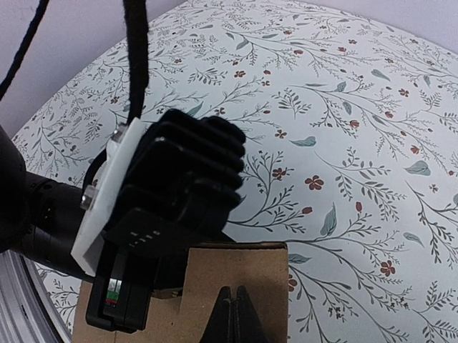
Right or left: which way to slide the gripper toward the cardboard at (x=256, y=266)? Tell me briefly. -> The side of the gripper that the cardboard at (x=256, y=266) is on is the right.
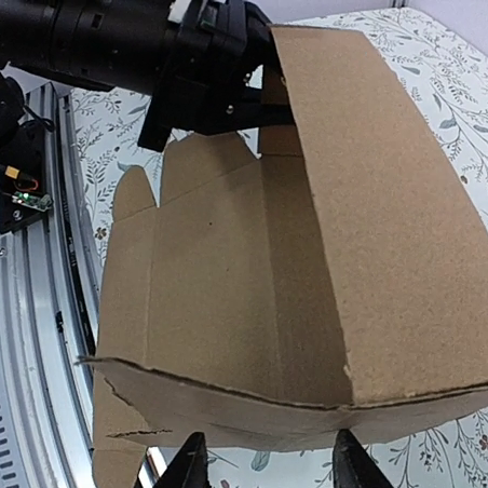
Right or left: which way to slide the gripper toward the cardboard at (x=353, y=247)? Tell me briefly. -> The side of the gripper that the cardboard at (x=353, y=247) is on is the right.
